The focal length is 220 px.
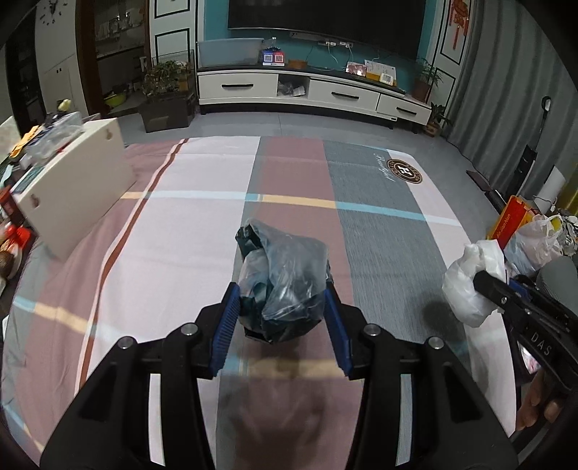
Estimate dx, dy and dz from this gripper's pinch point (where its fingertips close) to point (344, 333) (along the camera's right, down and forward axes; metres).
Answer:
(0.024, 0.002, -0.057)

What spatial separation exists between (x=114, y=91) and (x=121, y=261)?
3.23 m

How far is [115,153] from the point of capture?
0.24 m

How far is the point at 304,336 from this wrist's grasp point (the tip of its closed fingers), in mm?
83

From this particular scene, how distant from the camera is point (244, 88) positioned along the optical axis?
138.3cm

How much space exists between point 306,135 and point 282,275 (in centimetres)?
143.5

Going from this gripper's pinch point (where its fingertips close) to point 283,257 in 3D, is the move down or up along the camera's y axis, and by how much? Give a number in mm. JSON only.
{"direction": "up", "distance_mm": 23}

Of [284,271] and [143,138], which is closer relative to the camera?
[284,271]

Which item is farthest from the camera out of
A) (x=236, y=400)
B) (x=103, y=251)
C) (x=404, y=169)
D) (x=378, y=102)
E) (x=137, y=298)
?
(x=378, y=102)

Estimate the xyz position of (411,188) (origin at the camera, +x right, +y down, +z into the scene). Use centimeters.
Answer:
(24.1, -8.0, 34.9)

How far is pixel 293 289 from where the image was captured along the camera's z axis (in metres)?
0.10

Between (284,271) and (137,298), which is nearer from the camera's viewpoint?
(284,271)

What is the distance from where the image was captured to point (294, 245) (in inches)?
4.51

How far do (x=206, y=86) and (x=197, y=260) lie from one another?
5.384 feet

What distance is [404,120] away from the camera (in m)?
1.73

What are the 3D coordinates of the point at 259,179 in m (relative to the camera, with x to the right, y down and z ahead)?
(-0.030, -0.079, 0.322)

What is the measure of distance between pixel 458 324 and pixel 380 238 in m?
0.16

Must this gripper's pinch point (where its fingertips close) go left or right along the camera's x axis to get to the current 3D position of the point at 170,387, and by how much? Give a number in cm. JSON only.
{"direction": "left", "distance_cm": 3.0}

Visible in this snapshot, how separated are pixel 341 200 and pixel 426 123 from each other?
2104mm

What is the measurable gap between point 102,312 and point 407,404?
0.32 metres

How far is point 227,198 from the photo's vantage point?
291 millimetres

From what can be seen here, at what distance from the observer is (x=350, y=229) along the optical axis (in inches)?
10.72

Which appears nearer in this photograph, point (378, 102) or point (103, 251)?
point (103, 251)

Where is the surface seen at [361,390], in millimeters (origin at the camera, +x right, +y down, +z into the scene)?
(73, 140, 151)

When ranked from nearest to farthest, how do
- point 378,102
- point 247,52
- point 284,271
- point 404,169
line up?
point 284,271
point 404,169
point 247,52
point 378,102

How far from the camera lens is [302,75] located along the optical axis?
133.5 centimetres

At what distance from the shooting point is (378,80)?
1484mm
